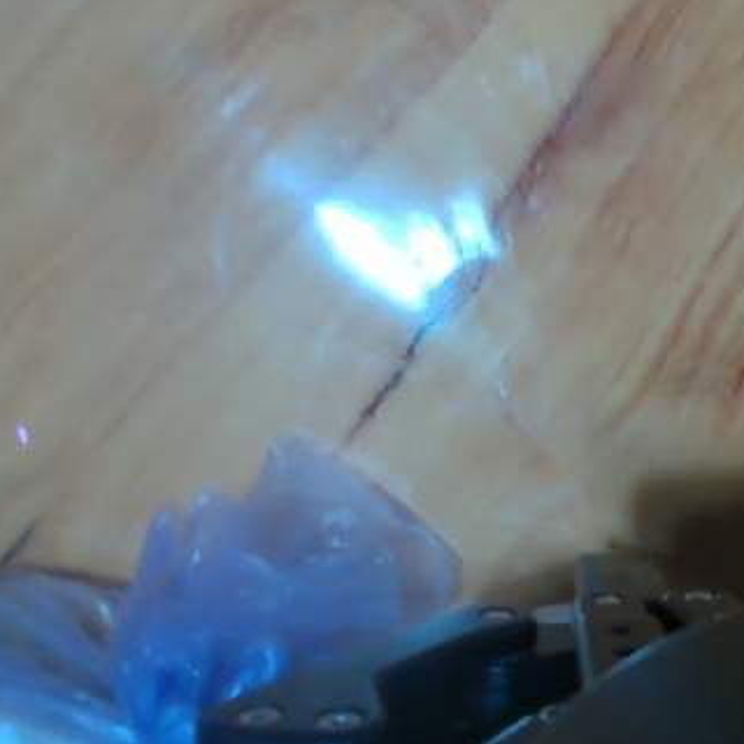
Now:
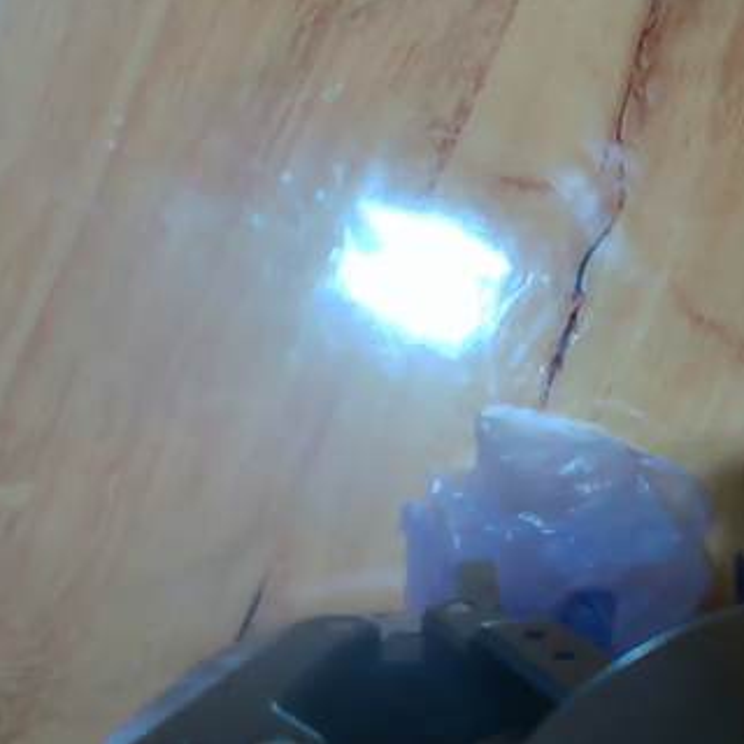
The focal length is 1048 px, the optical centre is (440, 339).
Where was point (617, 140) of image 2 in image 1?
[491, 228]
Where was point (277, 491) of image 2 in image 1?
[80, 440]
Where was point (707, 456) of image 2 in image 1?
[472, 538]
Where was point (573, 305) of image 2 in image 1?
[401, 364]
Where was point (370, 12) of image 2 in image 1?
[309, 29]
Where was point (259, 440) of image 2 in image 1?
[78, 388]
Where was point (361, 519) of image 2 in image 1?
[148, 490]
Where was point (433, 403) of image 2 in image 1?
[247, 409]
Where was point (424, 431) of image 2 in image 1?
[230, 431]
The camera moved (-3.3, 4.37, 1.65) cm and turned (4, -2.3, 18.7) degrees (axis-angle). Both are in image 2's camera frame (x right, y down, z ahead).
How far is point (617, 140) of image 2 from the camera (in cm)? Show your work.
Match in image 1: (491, 228)
Lens distortion: small
Without the rotation = (491, 228) rotated by (-4, 2.3, -18.7) degrees = (506, 283)
Parallax in y = 283 − 140 = 143 px
Pixels from centre = 283 − 339 = -56 px
Depth = (focal length × move down − pixels from centre × move ahead) / parallax = (1048 × 4.37 − (-56) × 1.65) / 143 = (4579.76 − (-92.4)) / 143 = 4672.16 / 143 = 32.7 cm
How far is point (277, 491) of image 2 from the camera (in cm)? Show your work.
Match in image 1: (80, 440)
Lens distortion: small
Without the rotation = (80, 440) rotated by (-4, 2.3, -18.7) degrees = (184, 615)
Parallax in y = 615 − 491 = 124 px
Pixels from centre = 615 − 339 = 276 px
Depth = (focal length × move down − pixels from centre × move ahead) / parallax = (1048 × 4.37 − 276 × 1.65) / 124 = (4579.76 − 455.4) / 124 = 4124.36 / 124 = 33.3 cm
